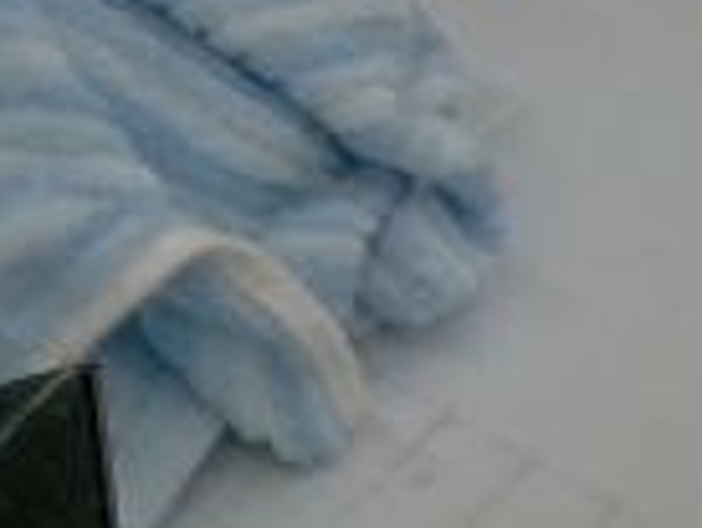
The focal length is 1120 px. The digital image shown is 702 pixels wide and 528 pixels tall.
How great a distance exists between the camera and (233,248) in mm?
183

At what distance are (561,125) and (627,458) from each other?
4.80 inches

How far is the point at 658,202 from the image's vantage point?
27.3 centimetres

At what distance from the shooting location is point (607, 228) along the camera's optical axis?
0.266 m

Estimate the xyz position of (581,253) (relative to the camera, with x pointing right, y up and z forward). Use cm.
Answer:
(5.4, 0.2, 25.8)

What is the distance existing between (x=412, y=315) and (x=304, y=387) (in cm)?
3.6

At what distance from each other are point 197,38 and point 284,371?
6.2 cm

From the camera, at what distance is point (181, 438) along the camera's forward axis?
212mm

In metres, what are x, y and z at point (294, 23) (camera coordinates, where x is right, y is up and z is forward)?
(-0.010, 0.043, 0.209)

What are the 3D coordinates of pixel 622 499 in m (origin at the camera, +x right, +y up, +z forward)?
(0.050, -0.043, 0.199)

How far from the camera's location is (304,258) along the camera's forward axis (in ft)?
0.692

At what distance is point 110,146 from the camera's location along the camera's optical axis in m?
0.192

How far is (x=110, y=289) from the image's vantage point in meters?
0.175

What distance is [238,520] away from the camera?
0.201 metres

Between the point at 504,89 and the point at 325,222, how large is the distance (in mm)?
124

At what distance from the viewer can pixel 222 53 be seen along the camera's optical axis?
20.9cm

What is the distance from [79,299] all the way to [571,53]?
0.205 metres
